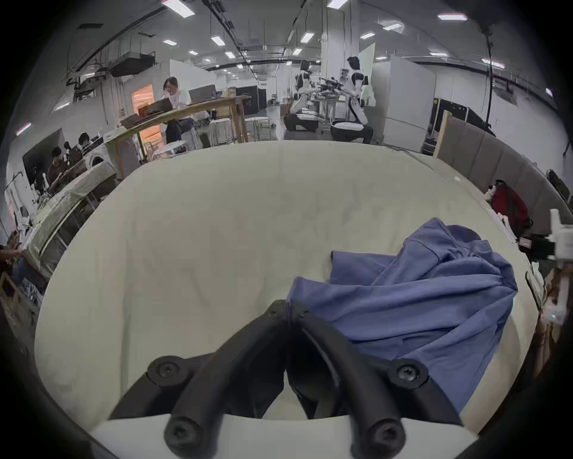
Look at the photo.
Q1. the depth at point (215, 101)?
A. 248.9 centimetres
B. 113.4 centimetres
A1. B

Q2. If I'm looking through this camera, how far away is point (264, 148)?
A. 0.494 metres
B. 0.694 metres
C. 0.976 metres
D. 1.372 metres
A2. B

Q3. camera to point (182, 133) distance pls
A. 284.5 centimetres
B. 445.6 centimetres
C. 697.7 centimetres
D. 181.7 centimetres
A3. D

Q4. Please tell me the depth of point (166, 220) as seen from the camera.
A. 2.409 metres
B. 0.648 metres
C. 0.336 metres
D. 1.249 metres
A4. C

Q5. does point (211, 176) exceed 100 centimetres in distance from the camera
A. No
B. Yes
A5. A

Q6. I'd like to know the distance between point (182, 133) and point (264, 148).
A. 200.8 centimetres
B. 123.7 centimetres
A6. A

